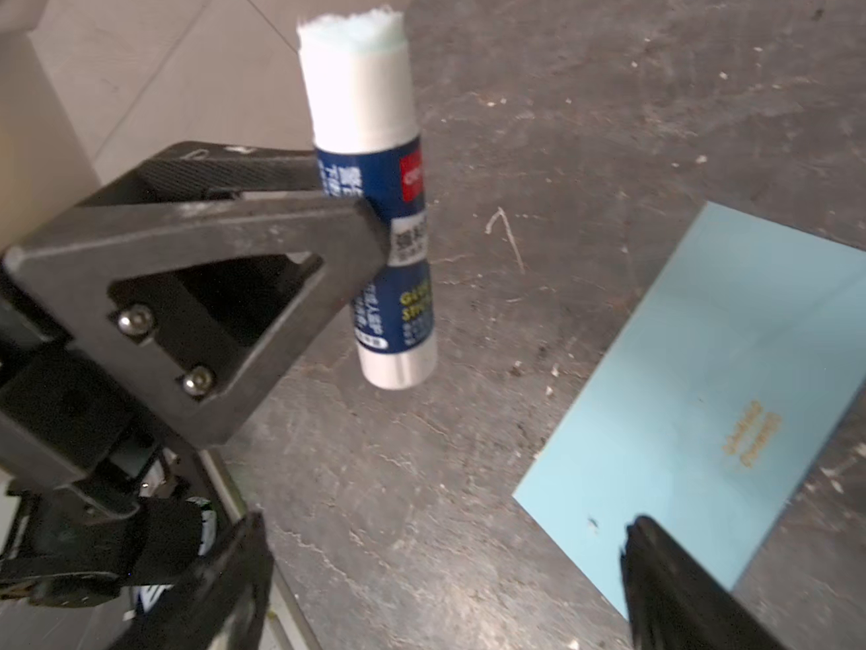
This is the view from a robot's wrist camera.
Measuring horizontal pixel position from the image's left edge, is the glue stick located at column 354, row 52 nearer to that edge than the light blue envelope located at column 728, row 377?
yes
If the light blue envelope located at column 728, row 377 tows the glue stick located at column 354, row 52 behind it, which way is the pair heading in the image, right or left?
right
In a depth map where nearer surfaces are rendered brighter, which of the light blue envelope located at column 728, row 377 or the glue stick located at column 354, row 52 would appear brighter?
the glue stick
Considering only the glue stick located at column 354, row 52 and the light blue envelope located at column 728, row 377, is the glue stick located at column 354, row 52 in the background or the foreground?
the foreground
